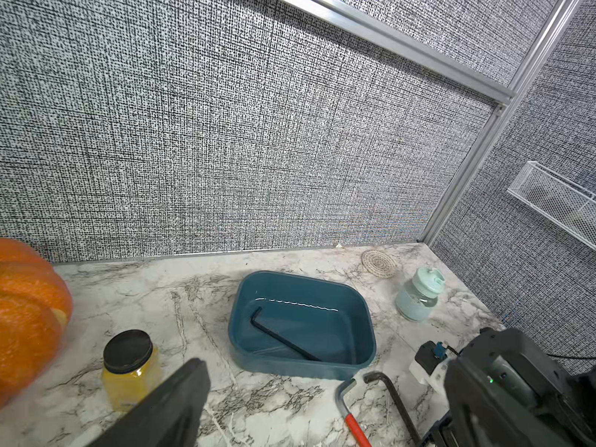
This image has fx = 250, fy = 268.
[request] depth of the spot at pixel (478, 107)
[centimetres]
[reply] 64.9 cm.
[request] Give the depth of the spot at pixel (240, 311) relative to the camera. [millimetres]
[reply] Looks like 448 mm.
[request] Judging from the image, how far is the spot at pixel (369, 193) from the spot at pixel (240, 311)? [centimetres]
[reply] It's about 44.2 cm.
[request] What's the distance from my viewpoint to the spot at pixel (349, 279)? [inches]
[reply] It's roughly 23.9 in from the lens.
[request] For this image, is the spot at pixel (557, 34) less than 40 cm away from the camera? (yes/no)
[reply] No.
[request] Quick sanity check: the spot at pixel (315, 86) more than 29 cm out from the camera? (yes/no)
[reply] Yes.
